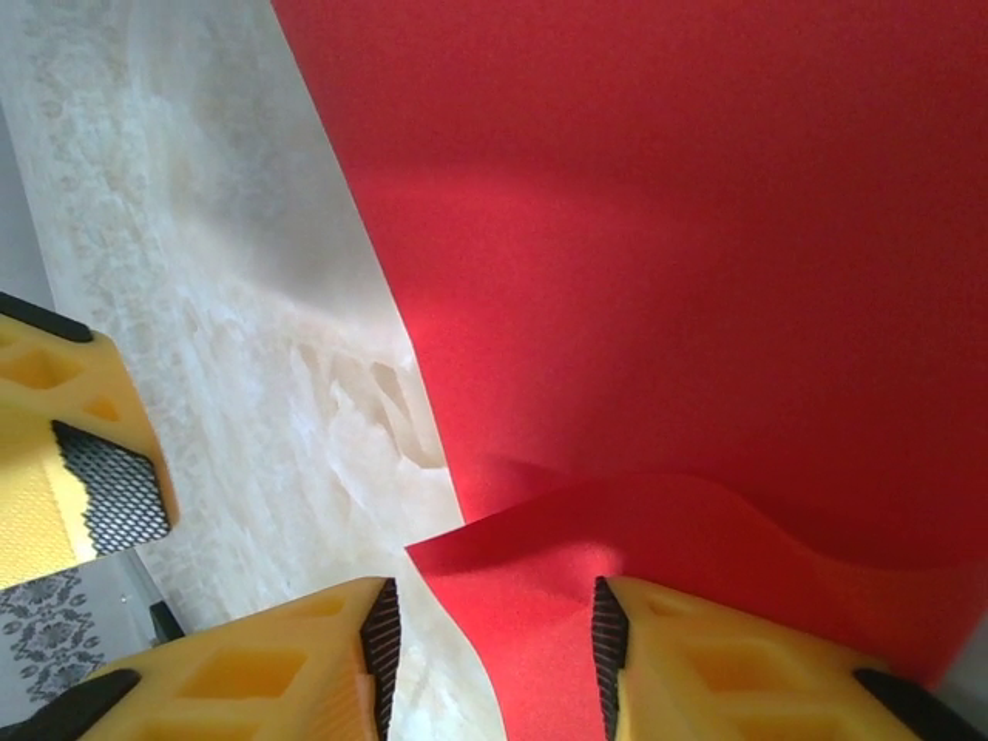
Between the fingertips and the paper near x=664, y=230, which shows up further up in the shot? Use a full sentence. The paper near x=664, y=230 is further up in the shot.
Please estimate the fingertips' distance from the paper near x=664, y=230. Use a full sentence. The separation between the fingertips and the paper near x=664, y=230 measures 0.060 meters.
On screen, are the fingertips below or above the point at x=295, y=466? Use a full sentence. In the picture, the fingertips are below the point at x=295, y=466.
